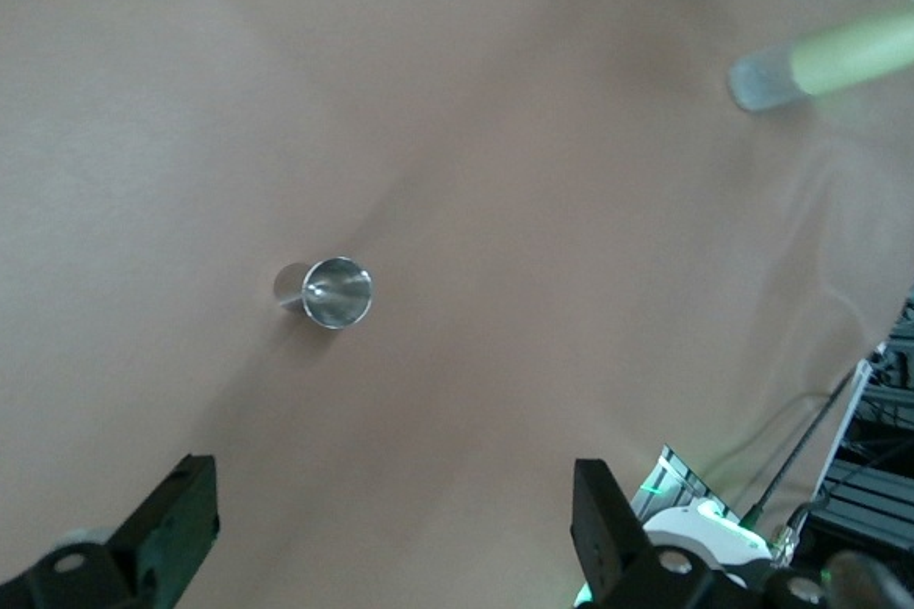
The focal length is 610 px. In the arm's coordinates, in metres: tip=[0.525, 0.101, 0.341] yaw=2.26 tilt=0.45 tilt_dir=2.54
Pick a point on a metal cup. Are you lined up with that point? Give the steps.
Metal cup: pixel (331, 288)
Spot straight below the gripper: (237, 334)
Error right in the image ~ 0.065 m
Error up in the image ~ 0.036 m
Image right, in the arm's axes = (cos(yaw), sin(yaw)) = (cos(2.26), sin(2.26)) = (-0.636, 0.772)
Image up, in the arm's axes = (-sin(yaw), cos(yaw)) = (-0.772, -0.636)
Move = error right * image right + error up * image up = 0.065 * (-0.636, 0.772) + 0.036 * (-0.772, -0.636) = (-0.069, 0.027) m
Target = tip + move = (0.525, 0.101) + (-0.069, 0.027) = (0.456, 0.128) m
Distance to move = sqrt((-0.069)**2 + 0.027**2) = 0.074 m
Lined up (within 0.02 m)? 0.074 >= 0.02, so no
